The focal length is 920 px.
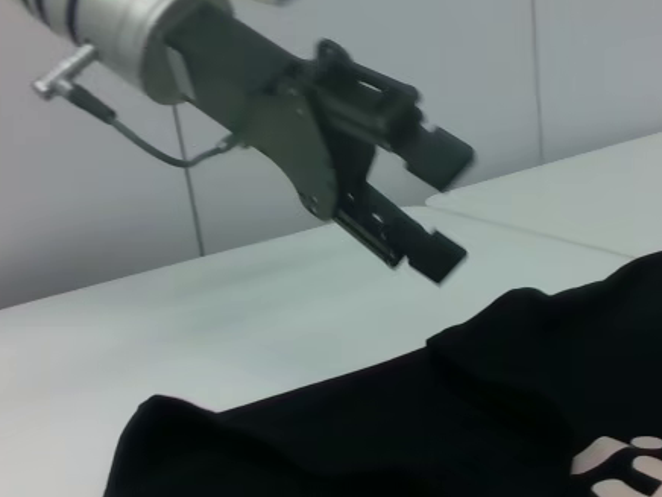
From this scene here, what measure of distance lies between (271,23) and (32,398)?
43.8cm

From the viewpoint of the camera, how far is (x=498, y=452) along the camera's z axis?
408 millimetres

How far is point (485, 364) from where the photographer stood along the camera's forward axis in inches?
19.48

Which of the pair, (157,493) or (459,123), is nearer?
(157,493)

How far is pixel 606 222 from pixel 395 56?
0.289 m

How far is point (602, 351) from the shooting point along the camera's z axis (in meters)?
0.495

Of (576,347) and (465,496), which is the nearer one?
(465,496)

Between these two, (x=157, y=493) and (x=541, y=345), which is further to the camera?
(x=541, y=345)

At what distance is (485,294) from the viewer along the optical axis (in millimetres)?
620

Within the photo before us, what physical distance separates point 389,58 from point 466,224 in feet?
0.693

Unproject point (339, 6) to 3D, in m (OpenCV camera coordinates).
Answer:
(0.008, -0.229, 0.879)

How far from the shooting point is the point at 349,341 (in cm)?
57.4

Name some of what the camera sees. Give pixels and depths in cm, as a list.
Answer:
- pale wall [615, 8]: 99.5 cm

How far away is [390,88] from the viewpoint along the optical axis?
42.4 cm

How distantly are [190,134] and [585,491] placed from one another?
56.7 centimetres

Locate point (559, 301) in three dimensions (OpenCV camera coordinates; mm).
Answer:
(140, 33, 562)

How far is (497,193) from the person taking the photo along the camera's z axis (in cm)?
88.2

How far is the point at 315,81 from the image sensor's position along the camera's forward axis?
43.7 cm
